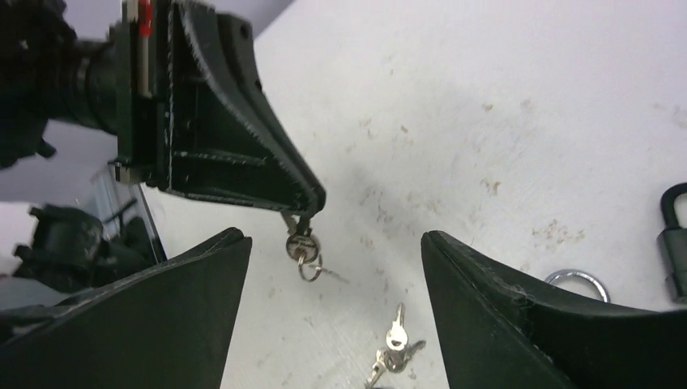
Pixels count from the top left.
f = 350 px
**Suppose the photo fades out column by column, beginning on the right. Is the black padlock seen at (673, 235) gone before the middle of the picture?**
yes

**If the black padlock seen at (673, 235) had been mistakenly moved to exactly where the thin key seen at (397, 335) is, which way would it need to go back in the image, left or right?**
right

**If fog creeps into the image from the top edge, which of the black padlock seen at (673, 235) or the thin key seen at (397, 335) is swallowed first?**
the black padlock

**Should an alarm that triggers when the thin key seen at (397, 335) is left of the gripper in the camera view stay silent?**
yes

